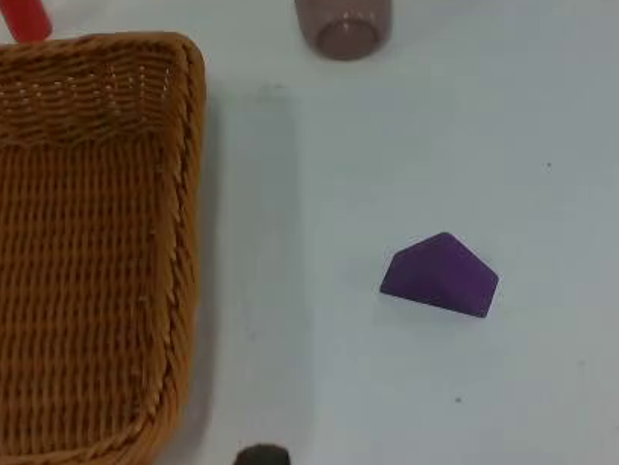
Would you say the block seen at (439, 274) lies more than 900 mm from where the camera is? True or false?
False.

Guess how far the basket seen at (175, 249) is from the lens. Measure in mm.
450 mm.

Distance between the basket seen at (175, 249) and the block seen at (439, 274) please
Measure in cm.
13.1 cm.

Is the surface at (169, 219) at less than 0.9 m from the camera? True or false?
True.

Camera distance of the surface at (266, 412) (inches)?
17.6 in.

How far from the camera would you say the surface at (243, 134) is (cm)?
59.0 cm.

